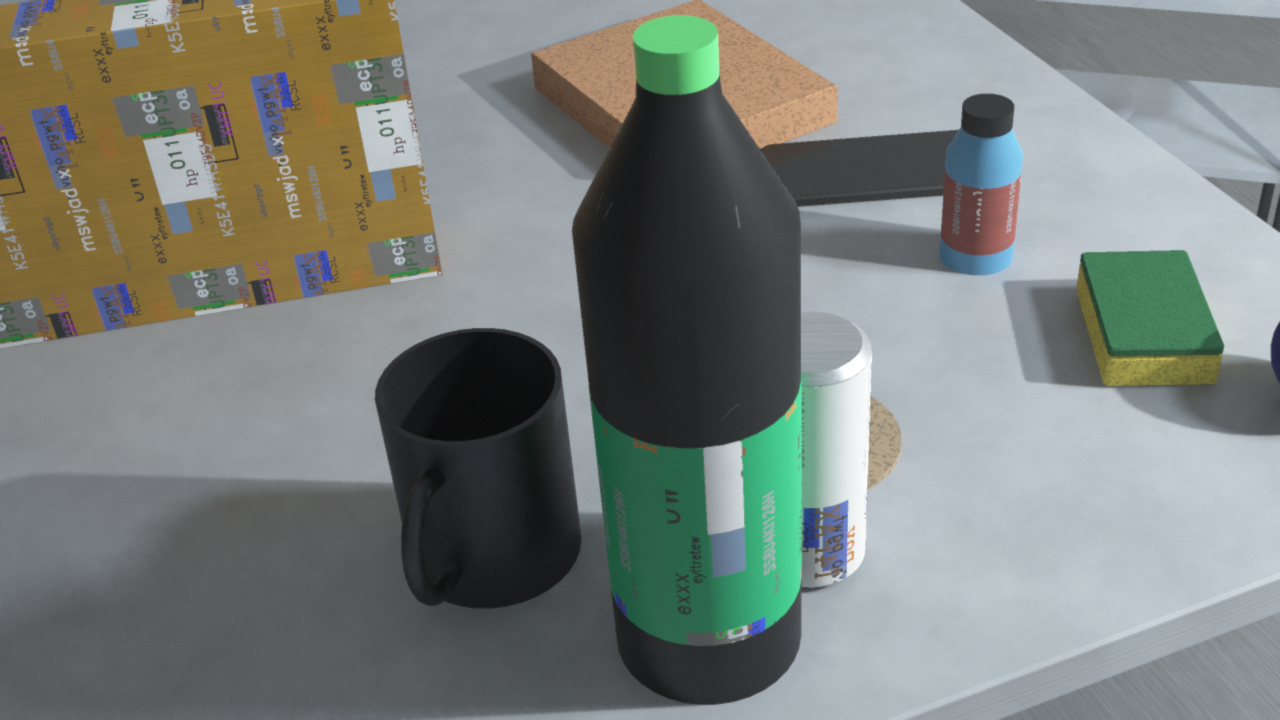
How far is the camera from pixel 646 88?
548mm

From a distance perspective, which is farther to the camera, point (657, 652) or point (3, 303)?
point (3, 303)

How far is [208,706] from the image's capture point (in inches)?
28.37

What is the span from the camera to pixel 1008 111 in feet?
2.942

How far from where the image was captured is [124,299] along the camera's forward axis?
37.52 inches

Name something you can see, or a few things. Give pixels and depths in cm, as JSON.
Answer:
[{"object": "mug", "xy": [484, 485], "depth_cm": 70.8}, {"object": "sponge", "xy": [1148, 319], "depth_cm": 86.0}]

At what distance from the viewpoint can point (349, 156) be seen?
0.925m

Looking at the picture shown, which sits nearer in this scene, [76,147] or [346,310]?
[76,147]

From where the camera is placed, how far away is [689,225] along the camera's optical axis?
0.555 m

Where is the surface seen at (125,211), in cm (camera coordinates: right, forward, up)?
(-30.6, 91.8, 8.8)

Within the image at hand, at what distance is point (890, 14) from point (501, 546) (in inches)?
26.79

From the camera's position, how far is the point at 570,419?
868 mm

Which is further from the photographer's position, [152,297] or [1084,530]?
[152,297]

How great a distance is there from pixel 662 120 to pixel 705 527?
17.6 centimetres

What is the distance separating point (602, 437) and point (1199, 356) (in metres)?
0.384

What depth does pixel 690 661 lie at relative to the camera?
2.248 ft

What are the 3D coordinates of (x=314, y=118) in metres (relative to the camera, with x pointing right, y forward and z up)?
(-0.191, 0.906, 0.142)

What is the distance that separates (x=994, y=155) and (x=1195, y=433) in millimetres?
198
